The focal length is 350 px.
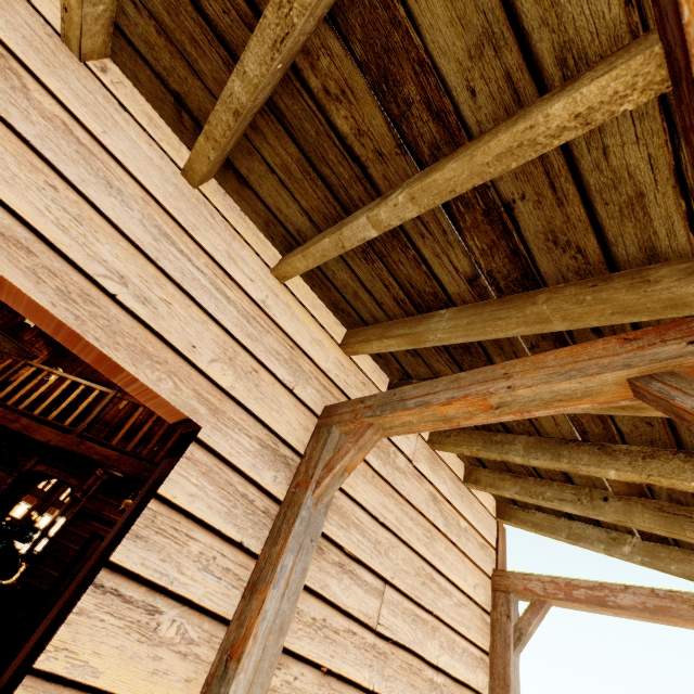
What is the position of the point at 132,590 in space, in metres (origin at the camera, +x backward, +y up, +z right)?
(-1.25, -0.88, -0.77)

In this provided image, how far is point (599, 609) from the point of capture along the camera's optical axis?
261 centimetres

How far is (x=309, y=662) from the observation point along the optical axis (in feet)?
5.45

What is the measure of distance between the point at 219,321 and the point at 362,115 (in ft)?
3.81

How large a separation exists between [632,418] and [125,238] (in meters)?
2.68

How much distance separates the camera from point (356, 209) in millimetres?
1717

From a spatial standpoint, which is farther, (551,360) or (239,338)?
(239,338)

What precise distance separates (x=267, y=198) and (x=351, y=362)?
1.21m

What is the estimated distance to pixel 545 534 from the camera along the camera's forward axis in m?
3.17

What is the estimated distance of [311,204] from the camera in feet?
6.02

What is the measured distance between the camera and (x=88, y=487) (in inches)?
237

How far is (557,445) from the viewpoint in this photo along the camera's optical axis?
2.26 metres

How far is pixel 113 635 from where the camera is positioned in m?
1.18

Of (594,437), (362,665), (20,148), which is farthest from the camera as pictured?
(594,437)

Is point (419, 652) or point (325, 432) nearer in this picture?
point (325, 432)

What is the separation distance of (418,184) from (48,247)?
144cm

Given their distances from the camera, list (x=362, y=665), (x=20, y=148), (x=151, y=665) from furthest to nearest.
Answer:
(x=362, y=665)
(x=20, y=148)
(x=151, y=665)

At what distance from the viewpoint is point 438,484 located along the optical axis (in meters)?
2.93

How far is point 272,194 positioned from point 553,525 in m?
3.59

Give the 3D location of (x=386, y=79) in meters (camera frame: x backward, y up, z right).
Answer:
(-1.22, 0.94, 0.14)

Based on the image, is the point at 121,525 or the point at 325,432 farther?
the point at 325,432

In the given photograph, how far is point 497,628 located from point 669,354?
291 centimetres

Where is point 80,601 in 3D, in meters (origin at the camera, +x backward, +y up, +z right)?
(-1.14, -0.84, -0.88)
